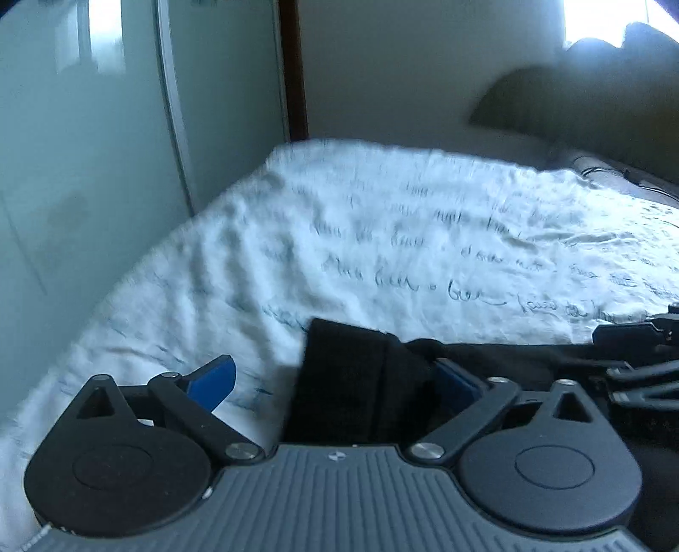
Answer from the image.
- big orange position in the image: Can't see any big orange.
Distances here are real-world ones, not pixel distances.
- direct distance pixel <318, 430>–pixel <413, 212>: 0.258 m.
- viewer distance to the dark vertical post: 1.109 m.
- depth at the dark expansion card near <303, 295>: Not in this picture.
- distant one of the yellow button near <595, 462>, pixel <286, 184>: No yellow button visible.
